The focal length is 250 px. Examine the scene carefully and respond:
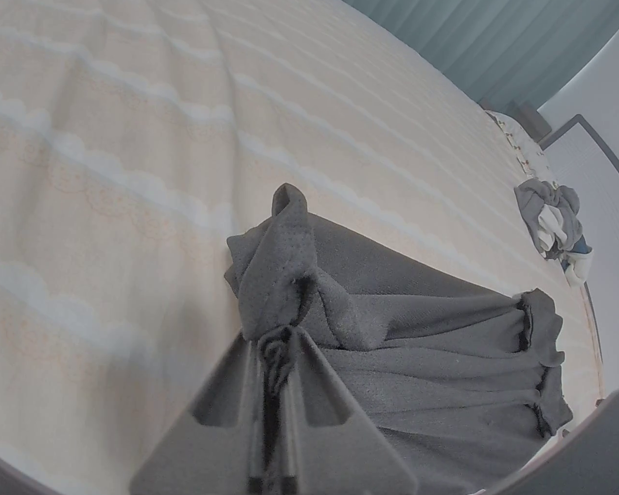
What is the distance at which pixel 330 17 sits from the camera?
18.73 inches

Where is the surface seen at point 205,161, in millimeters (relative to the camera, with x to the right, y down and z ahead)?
(-65, -53, 143)

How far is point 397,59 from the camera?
0.58 metres

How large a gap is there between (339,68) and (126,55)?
295mm

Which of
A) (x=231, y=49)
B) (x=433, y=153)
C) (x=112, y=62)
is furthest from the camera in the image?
(x=433, y=153)

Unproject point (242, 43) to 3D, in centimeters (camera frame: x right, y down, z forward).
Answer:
(-7.1, -23.1, 22.0)

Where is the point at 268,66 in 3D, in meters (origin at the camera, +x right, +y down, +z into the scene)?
(-0.039, -0.193, 0.224)

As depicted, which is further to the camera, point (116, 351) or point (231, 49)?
point (231, 49)

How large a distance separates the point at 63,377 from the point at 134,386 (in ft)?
0.10

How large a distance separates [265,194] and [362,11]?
5.065 feet

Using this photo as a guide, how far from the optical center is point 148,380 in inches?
3.60

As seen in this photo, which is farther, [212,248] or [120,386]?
[212,248]

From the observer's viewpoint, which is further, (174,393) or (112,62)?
(112,62)

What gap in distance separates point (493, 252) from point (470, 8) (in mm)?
1519

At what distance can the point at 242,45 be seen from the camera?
0.22 metres

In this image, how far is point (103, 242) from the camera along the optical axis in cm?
9.8

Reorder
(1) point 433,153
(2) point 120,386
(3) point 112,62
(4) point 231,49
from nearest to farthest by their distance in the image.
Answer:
(2) point 120,386 < (3) point 112,62 < (4) point 231,49 < (1) point 433,153

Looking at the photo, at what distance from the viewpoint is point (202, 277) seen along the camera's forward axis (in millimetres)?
120

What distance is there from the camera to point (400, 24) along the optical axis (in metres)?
1.04

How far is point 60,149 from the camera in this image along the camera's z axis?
0.09 meters

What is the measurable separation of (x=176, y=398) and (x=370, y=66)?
21.36 inches

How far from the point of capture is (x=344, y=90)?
289mm

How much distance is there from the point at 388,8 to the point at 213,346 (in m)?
1.66
